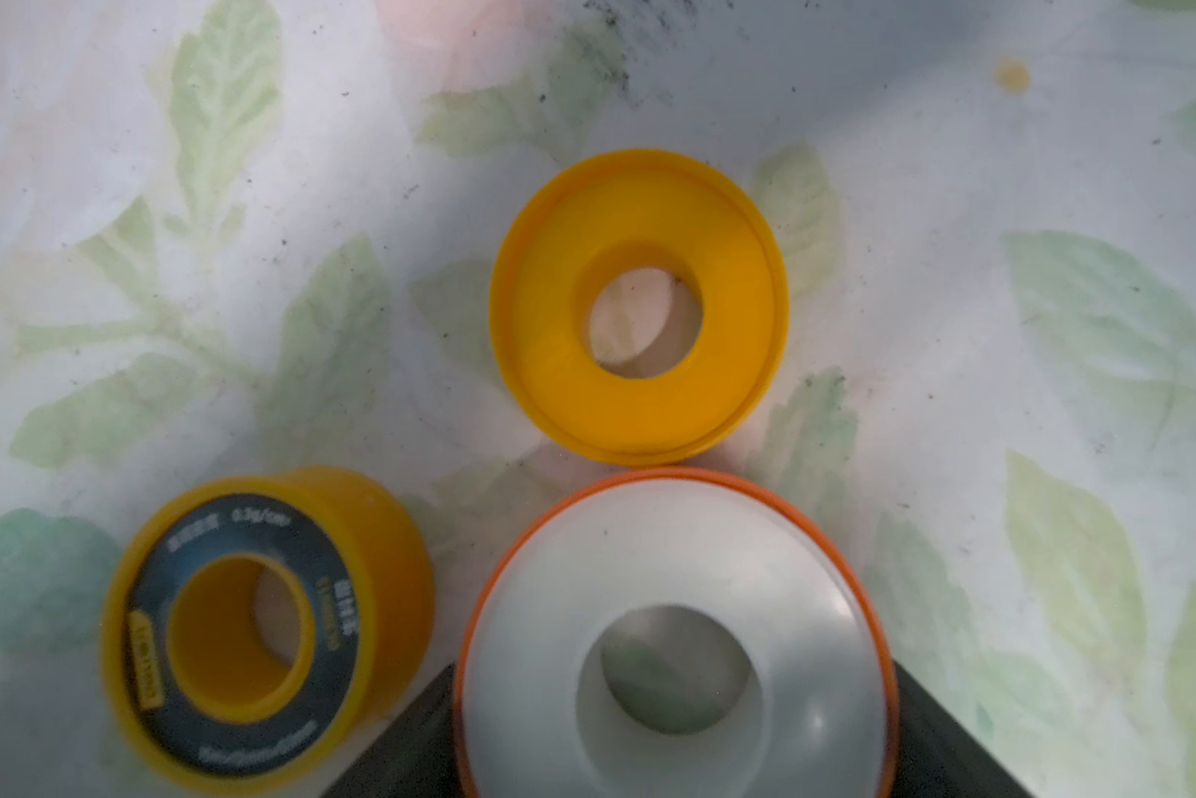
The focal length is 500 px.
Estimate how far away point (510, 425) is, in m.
0.11
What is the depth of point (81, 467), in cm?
11.2
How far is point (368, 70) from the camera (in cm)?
11.6
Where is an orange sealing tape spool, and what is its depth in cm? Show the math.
Position in the image: (231, 719)
Endpoints: (175, 500), (346, 734)
Apparent span = √((346 - 175)² + (734 - 500)²) = 290 px
Real span ≈ 5.2 cm
Depth = focal length · real span / apparent span = 500 · 5.2 / 290 = 9.0 cm
